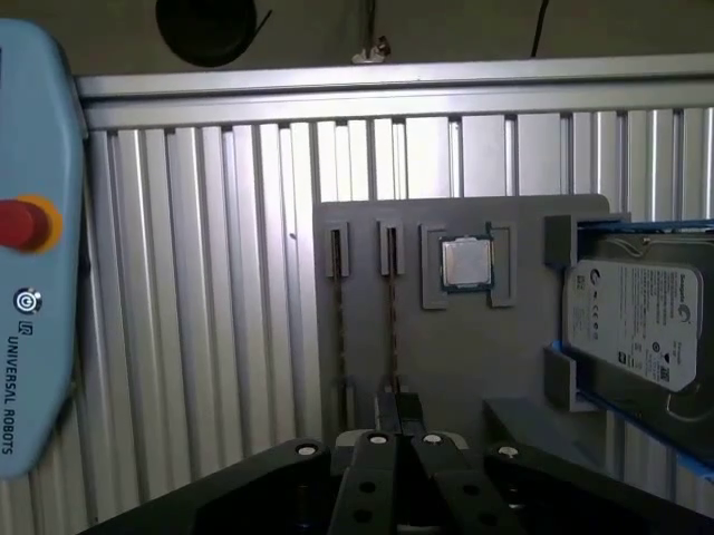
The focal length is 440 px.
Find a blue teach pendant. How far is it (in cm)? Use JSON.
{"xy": [34, 280], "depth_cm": 27.8}
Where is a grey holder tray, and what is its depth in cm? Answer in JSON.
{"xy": [469, 357], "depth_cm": 31.3}
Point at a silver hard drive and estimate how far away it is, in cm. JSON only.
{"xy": [636, 323], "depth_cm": 22.9}
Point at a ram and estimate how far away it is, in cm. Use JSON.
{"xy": [393, 323], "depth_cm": 30.7}
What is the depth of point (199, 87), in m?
0.300
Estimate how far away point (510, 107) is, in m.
0.306
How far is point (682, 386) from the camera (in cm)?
20.1
